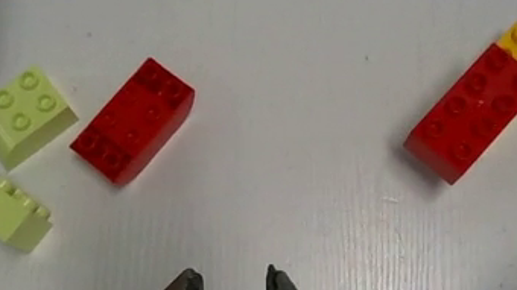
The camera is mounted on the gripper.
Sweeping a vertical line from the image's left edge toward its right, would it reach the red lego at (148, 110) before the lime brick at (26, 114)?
no
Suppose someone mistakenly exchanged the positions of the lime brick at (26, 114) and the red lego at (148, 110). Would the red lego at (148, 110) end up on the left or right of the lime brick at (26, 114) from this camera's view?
left
